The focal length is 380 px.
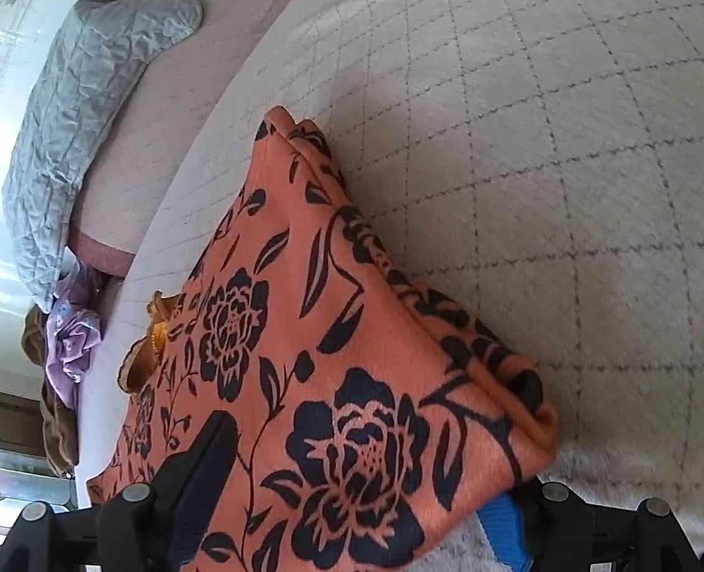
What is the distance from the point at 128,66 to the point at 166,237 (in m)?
0.285

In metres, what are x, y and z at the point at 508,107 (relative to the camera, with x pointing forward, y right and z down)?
(0.137, 0.065, -0.074)

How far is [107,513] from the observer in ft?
0.193

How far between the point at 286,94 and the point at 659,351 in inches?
12.97

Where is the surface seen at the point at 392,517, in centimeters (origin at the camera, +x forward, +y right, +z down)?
(9.2, 1.2, 6.4)

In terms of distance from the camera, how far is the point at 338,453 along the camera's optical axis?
0.117m

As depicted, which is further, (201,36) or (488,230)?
(201,36)

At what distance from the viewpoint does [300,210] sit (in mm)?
168

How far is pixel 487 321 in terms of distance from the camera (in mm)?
123

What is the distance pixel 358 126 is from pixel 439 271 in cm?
11.3

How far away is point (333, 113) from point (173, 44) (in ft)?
1.338

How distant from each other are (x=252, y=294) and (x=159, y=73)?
1.620 ft

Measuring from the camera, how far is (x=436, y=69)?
0.174 meters

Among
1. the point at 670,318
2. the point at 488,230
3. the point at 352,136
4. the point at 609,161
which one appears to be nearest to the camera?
the point at 670,318

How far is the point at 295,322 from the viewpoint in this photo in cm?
15.0

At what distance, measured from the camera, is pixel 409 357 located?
104mm

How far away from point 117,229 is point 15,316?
88.2 cm

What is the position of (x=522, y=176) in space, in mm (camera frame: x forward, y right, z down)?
(125, 62, -40)

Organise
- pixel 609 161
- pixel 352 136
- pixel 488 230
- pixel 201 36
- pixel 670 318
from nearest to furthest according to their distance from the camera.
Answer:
pixel 670 318 → pixel 609 161 → pixel 488 230 → pixel 352 136 → pixel 201 36

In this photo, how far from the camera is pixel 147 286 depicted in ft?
1.579

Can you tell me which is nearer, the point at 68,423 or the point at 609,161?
the point at 609,161

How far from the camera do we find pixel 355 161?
203mm

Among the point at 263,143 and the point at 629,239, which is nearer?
the point at 629,239
